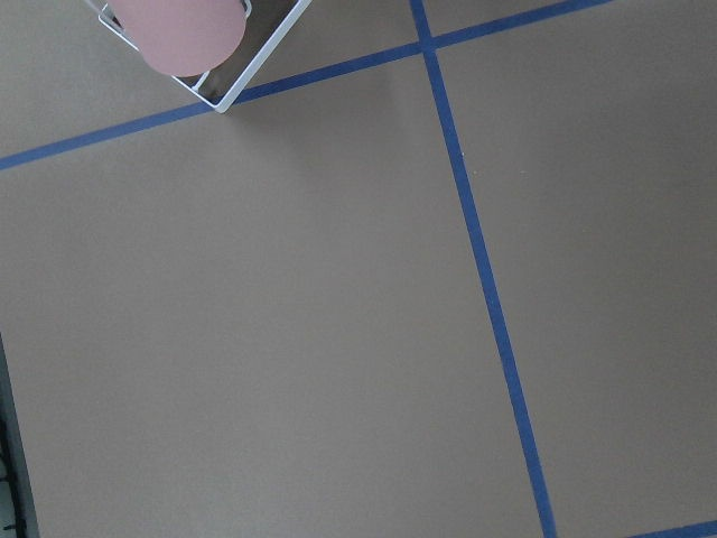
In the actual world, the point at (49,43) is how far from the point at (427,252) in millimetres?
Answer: About 358 mm.
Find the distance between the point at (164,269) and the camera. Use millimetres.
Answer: About 416 mm.
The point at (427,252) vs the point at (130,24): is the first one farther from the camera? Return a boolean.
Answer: True
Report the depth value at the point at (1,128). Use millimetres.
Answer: About 433 mm.
